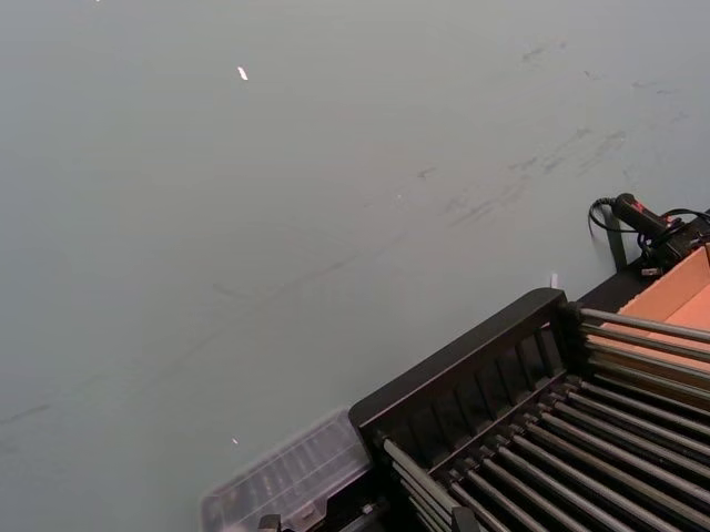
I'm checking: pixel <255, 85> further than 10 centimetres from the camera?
yes
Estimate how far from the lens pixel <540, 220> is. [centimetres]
51.8 centimetres
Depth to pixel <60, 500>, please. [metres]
0.417 metres
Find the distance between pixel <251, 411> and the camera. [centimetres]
45.2 centimetres
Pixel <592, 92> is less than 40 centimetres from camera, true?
no
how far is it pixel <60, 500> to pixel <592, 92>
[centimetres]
69.8 centimetres
